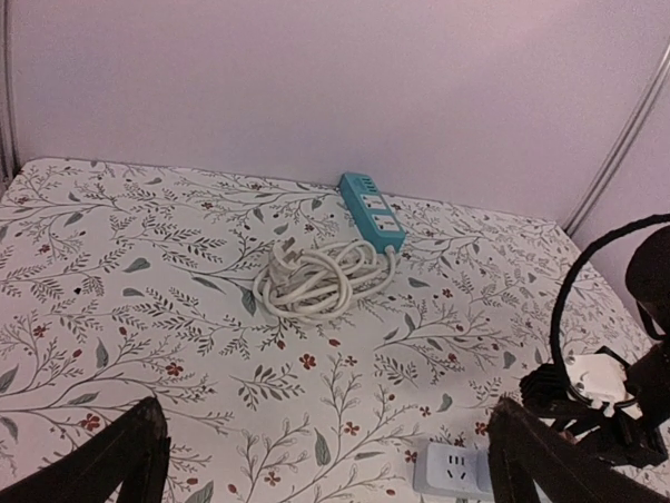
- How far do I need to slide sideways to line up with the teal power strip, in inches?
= 2.8 to the right
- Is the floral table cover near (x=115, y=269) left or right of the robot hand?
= left
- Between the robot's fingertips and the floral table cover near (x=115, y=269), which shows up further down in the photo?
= the robot's fingertips
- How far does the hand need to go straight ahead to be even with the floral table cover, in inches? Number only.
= 9.9
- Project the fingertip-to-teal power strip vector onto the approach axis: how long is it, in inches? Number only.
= 16.5
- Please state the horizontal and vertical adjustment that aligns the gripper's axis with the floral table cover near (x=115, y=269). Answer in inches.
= 9.0 to the left, then 4.2 down
